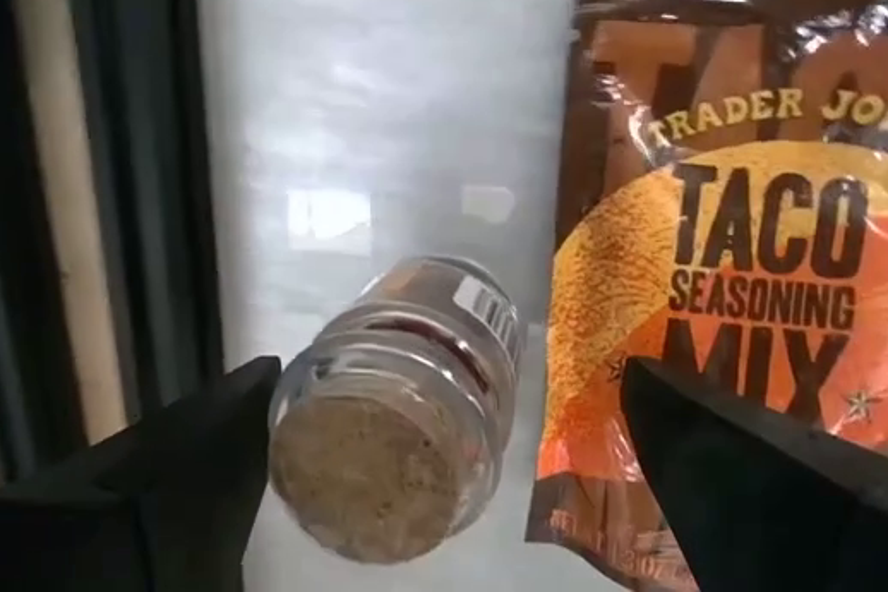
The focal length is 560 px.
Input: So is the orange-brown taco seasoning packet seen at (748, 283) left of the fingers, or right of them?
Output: right
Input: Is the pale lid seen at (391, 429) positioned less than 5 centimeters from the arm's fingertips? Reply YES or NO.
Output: YES
